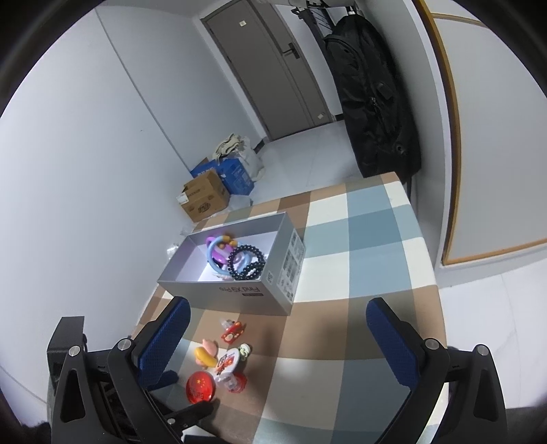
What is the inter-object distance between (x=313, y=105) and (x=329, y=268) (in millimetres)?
2462

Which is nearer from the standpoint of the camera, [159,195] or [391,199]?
[391,199]

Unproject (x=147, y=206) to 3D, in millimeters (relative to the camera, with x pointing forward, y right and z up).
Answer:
(1058, -774, 181)

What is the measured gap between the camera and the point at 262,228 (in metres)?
0.267

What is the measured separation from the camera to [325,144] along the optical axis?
1719 mm

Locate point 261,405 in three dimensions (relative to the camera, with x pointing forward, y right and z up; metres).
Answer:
(0.144, -0.016, -0.150)

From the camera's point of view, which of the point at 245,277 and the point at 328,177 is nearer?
the point at 245,277

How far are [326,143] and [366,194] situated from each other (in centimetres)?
165.0

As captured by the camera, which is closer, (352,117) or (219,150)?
(352,117)

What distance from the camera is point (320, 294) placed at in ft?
0.699

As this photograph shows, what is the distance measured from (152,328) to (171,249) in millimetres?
1192

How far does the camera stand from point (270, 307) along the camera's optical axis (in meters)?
0.204

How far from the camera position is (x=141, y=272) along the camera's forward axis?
96.7 cm

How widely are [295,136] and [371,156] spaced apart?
2.129 m

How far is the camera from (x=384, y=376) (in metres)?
0.123

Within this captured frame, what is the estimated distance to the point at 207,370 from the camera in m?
0.192

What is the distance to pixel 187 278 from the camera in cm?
30.6

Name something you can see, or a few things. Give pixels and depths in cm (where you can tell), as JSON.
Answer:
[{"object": "black bead bracelet", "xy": [248, 261]}, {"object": "grey door", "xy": [270, 68], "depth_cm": 183.9}, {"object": "black bag", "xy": [373, 102], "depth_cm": 33.5}]
